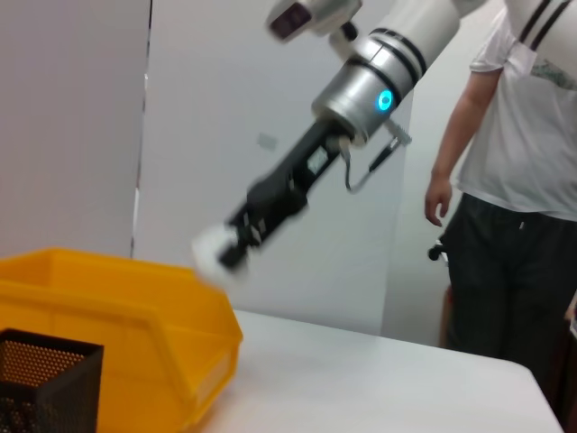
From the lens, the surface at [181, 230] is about 841 mm away.
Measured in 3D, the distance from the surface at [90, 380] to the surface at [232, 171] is 508 mm.
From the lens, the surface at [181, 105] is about 813 mm away.
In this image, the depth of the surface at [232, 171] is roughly 818 mm.
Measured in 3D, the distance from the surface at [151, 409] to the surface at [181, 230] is 441 mm.
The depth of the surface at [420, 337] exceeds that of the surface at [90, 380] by 1889 mm.
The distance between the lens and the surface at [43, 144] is 625 mm.
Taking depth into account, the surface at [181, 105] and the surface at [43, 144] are 238 mm apart.
